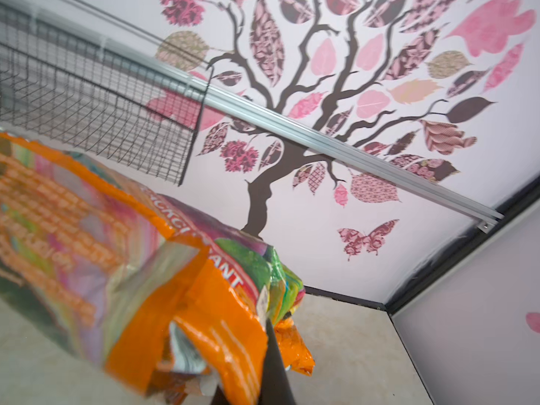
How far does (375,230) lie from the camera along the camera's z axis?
76.3 cm

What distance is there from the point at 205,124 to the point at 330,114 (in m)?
0.258

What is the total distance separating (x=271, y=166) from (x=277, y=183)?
4.9 cm

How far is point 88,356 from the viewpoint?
0.196 feet

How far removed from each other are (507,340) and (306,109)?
73.3 cm

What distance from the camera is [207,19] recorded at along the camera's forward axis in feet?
1.269

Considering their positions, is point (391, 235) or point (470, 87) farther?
point (391, 235)

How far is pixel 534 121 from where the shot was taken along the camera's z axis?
595 mm

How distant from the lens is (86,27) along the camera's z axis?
0.355 metres

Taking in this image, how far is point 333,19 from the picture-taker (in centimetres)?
41.7

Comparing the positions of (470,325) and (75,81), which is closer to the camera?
(75,81)

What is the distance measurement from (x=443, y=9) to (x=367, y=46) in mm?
128

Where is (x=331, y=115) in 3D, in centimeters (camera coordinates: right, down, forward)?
(12.6, -17.0, 52.2)

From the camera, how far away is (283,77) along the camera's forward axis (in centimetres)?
46.1

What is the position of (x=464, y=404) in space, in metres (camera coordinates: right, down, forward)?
(0.506, 0.495, 0.716)

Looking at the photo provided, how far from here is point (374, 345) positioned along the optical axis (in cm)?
76.9

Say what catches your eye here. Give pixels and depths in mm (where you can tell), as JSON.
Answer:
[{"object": "back wall", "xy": [430, 228], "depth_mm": 787}, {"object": "orange packet", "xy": [121, 269]}]

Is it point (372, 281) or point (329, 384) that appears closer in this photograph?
point (329, 384)
